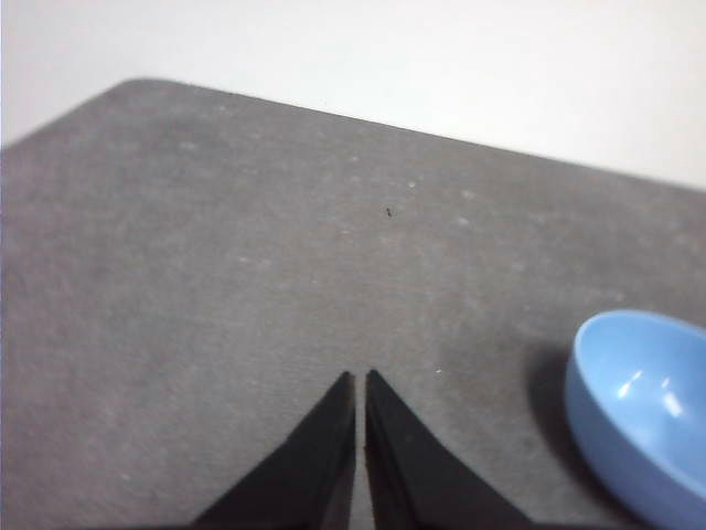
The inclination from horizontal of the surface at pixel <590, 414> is 76 deg.
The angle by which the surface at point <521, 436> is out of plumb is 90 deg.
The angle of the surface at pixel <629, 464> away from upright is 11 deg.
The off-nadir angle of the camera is 57 deg.
